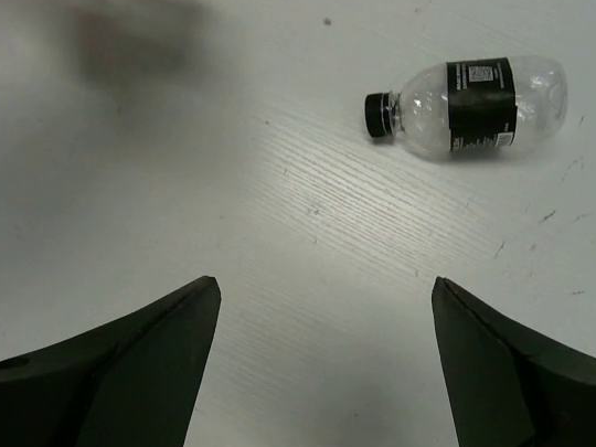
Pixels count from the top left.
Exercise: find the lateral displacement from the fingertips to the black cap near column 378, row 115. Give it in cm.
3.0 cm to the right, approximately.
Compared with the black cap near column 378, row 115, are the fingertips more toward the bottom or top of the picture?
The fingertips are closer to the bottom edge than the black cap near column 378, row 115.
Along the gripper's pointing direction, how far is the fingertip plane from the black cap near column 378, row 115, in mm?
Looks like 187 mm.
